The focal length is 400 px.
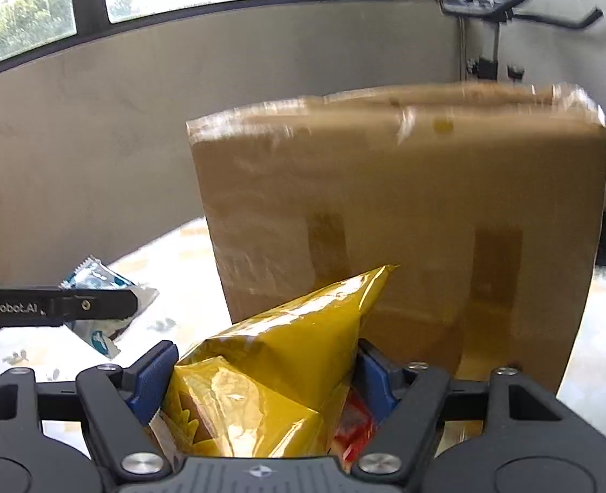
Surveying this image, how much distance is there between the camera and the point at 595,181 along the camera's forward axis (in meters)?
0.17

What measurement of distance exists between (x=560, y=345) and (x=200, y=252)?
54.1 centimetres

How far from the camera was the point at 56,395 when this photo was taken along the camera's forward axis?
2.91 inches

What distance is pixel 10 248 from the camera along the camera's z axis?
1.09 m

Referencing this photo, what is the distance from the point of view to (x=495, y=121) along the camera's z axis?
18.7 cm

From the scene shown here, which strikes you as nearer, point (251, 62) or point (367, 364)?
point (367, 364)

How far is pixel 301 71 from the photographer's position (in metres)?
1.24

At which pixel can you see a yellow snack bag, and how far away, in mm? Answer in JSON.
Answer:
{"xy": [280, 377], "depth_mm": 116}

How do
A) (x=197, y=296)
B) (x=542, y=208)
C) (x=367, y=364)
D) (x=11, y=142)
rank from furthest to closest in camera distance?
(x=11, y=142) → (x=197, y=296) → (x=542, y=208) → (x=367, y=364)

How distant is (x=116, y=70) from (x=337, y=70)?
724mm

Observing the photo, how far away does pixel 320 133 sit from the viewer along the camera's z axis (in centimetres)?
24.5

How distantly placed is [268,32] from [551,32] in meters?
0.95

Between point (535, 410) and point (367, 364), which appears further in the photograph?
point (367, 364)

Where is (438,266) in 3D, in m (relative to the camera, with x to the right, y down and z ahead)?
(0.085, 0.013, 0.242)

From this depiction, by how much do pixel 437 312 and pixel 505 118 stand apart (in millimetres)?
131

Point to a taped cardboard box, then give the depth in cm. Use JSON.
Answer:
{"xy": [404, 225], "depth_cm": 24.3}

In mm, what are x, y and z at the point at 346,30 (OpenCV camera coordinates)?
(166, -742, 1247)

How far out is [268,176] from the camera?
281 mm

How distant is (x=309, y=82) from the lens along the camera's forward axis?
4.148 feet
